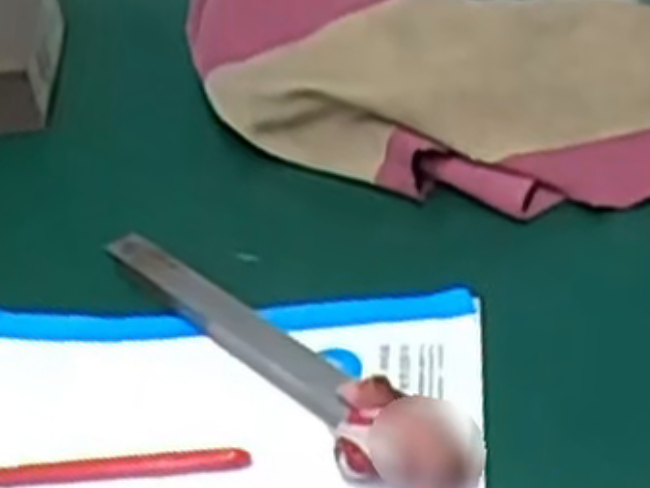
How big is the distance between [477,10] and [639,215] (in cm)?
8.1

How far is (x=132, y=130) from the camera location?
487mm

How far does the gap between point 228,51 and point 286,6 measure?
0.95 inches

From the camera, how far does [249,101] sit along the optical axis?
0.45 m

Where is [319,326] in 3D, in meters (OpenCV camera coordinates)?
(-0.001, 0.023, 0.390)

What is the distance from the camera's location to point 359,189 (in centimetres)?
44.1

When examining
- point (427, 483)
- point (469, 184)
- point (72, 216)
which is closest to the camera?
point (427, 483)

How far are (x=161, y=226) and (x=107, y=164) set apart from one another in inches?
1.41

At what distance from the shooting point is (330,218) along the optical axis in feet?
1.45

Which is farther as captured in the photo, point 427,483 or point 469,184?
point 469,184

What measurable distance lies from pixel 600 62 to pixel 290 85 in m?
0.10

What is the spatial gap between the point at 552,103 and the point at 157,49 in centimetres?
15.6

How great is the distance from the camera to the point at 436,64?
1.405 feet

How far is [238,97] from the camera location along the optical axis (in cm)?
45.4

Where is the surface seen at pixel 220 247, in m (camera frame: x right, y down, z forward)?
(-0.032, 0.001, 0.449)

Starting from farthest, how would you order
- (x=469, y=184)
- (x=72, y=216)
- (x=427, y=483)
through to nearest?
(x=72, y=216)
(x=469, y=184)
(x=427, y=483)

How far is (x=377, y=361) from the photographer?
383 millimetres

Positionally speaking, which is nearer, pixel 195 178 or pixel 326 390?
pixel 326 390

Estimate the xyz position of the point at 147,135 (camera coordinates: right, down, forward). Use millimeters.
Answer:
(-58, -36, 482)

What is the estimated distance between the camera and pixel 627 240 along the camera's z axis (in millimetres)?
401

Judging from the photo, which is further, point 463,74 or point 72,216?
point 72,216

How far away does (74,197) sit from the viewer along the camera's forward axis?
1.582ft

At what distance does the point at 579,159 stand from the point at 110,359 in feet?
0.48
